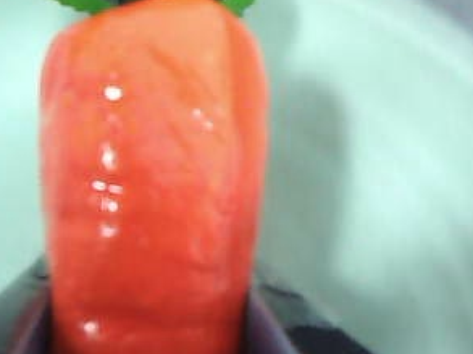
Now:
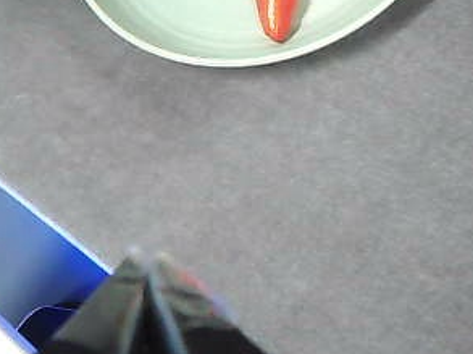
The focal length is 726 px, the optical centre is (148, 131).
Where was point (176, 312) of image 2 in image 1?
on the gripper
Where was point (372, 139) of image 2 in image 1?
out of view
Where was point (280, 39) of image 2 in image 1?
out of view
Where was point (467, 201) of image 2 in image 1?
out of view
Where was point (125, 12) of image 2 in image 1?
out of view
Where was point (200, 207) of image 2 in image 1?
out of view
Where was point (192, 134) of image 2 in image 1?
out of view
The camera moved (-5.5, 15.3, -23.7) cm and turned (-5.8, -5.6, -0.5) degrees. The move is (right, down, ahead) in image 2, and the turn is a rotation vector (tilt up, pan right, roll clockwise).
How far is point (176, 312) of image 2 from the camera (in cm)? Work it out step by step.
In image 1: it moves with the camera, so can't triangulate
Depth by eye ≈ 10.4 cm
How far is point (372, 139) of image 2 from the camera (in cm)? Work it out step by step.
In image 1: out of view, so can't triangulate
Depth by eye ≈ 33.3 cm
